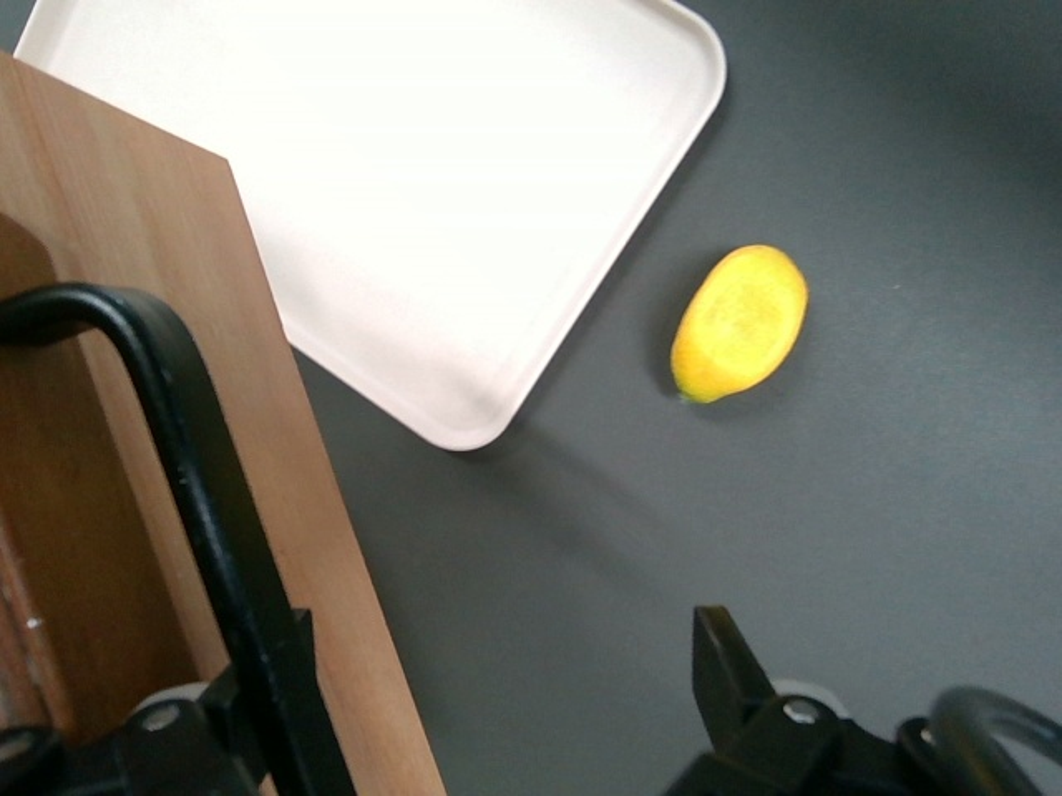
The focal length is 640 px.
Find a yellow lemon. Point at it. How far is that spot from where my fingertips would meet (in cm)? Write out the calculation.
Where the fingertips would meet: pixel (498, 618), depth ~ 15.5 cm
Yellow lemon: pixel (742, 319), depth ~ 31.1 cm
Forward = object depth - fingertip depth = 31.1 - 15.5 = 15.6 cm
Right of the fingertips ~ 10.9 cm
Down from the fingertips ~ -9.2 cm
Total distance = sqrt(forward**2 + right**2 + down**2) = sqrt(15.6**2 + 10.9**2 + (-9.2)**2) = 21.1 cm
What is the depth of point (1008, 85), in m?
0.316
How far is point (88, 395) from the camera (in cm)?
13.5
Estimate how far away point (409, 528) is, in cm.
39.4
